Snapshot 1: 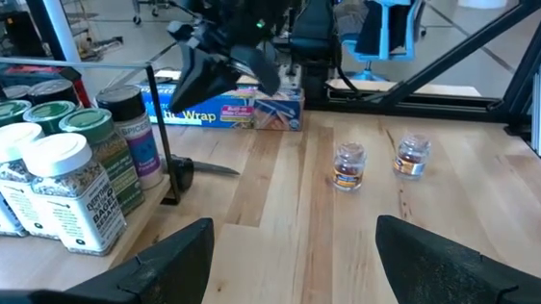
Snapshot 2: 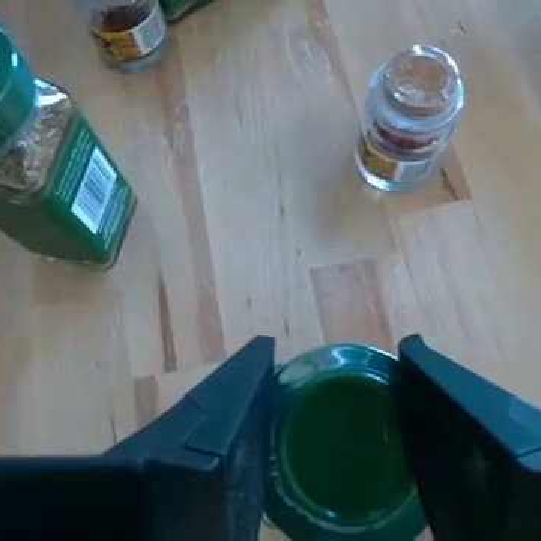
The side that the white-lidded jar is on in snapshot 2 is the right.
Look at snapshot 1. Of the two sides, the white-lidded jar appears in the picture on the left.
